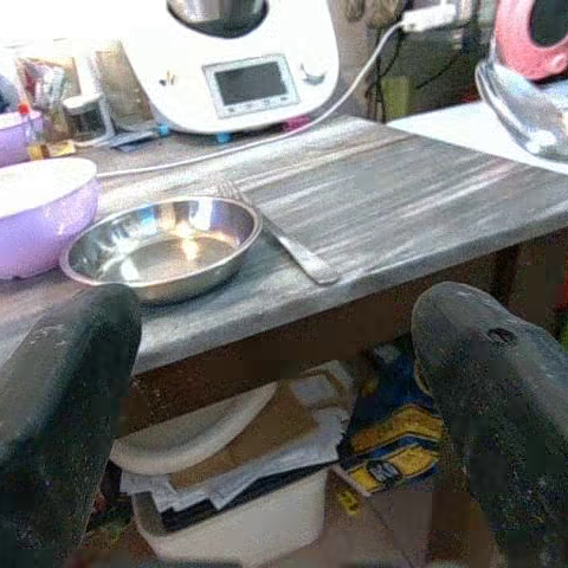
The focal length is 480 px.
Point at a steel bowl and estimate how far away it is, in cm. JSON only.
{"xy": [173, 249], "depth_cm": 36.9}
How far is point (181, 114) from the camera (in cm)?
62.0
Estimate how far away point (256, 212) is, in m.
0.347
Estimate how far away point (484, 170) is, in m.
0.436
